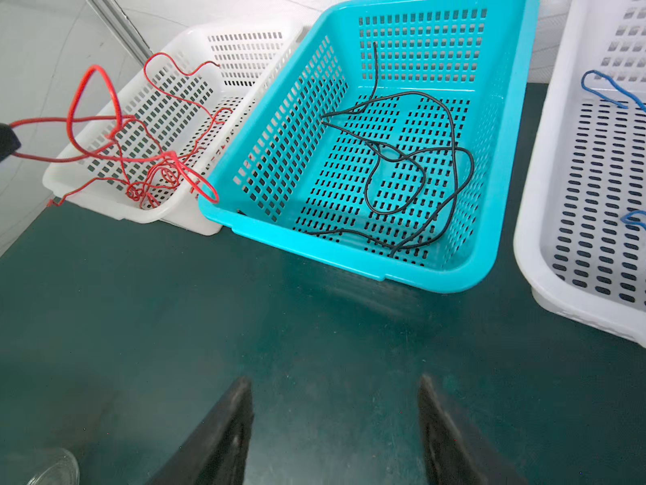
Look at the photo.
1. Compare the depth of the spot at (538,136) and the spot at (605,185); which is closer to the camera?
the spot at (538,136)
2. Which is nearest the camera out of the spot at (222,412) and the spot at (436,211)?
the spot at (222,412)
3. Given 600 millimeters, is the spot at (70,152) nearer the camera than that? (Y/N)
Y
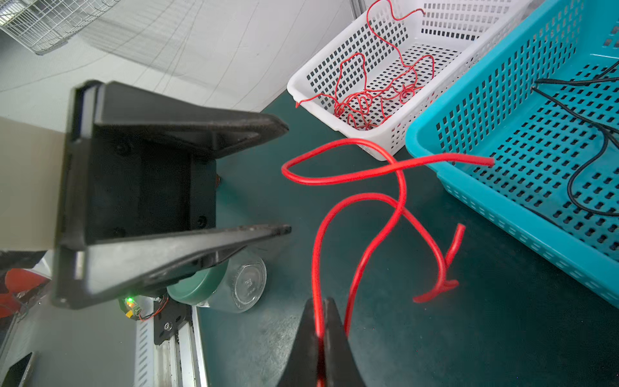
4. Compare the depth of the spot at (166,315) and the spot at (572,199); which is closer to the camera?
the spot at (572,199)
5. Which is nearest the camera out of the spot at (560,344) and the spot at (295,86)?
the spot at (560,344)
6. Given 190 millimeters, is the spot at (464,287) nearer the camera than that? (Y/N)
N
